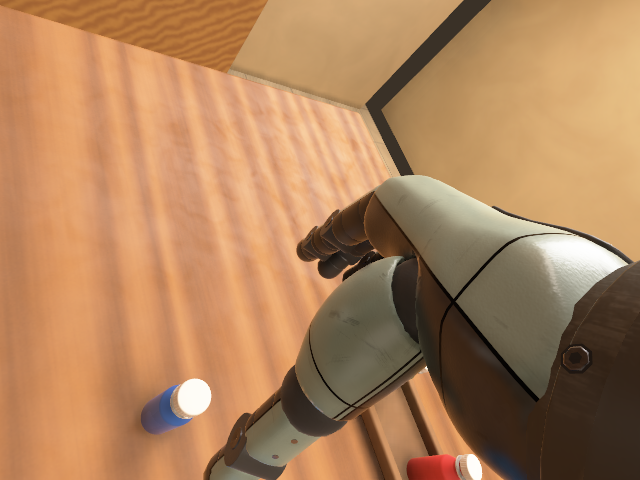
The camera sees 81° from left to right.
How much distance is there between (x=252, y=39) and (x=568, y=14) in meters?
1.590

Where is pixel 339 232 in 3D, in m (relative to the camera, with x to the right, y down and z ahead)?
(0.009, -0.003, 0.170)

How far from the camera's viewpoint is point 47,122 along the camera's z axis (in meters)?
0.339

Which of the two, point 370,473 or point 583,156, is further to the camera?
point 583,156

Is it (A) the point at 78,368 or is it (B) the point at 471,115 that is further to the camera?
(B) the point at 471,115

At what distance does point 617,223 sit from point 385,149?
1318 millimetres

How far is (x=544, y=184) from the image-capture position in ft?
6.574

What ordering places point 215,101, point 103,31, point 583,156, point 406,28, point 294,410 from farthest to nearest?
1. point 406,28
2. point 583,156
3. point 103,31
4. point 215,101
5. point 294,410

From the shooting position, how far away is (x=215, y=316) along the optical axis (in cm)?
34.8

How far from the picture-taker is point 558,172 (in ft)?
6.413

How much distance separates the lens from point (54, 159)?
1.073 feet

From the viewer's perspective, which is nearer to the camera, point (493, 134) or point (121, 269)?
point (121, 269)

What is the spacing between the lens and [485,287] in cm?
6.7

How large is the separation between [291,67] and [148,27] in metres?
0.765

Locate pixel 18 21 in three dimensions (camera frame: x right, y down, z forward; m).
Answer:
(-0.297, -0.215, 0.371)

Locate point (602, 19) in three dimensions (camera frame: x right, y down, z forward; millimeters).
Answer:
(1352, -1055, 1800)

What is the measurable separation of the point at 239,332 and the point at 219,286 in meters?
0.048

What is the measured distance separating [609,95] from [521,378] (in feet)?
7.574

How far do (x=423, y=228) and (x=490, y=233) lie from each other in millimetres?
21

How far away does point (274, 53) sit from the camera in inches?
74.38

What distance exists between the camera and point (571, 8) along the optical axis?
6.200 feet

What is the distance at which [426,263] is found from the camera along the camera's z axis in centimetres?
8.3

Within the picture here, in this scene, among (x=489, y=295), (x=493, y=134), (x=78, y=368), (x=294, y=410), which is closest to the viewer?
(x=489, y=295)
